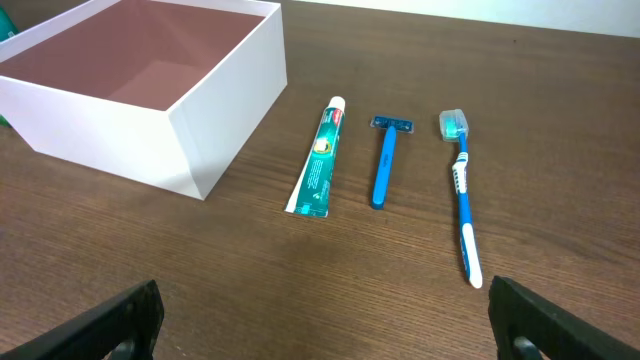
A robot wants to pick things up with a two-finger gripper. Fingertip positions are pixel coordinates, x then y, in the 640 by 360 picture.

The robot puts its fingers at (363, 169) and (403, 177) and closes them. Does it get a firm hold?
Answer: Yes

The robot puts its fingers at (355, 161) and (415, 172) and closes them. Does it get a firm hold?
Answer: Yes

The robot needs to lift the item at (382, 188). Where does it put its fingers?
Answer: [[366, 165], [402, 172]]

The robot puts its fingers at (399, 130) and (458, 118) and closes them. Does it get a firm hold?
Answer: No

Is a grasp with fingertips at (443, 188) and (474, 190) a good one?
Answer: Yes

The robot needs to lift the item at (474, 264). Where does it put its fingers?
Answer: [[439, 180], [475, 186]]

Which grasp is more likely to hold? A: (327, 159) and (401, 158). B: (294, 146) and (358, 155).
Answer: B

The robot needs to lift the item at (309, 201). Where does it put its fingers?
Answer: [[301, 151], [348, 156]]

